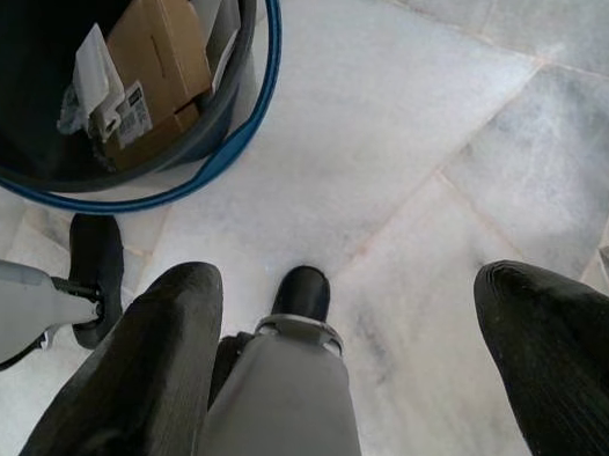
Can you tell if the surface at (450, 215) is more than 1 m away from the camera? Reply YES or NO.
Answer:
NO
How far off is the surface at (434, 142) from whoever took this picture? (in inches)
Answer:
approximately 24.3 in
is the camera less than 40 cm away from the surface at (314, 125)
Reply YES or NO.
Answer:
NO
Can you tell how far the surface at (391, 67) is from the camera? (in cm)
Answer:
approximately 60.9 cm
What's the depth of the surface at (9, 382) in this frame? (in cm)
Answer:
approximately 63.0 cm
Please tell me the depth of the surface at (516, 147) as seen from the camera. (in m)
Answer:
approximately 0.619 m
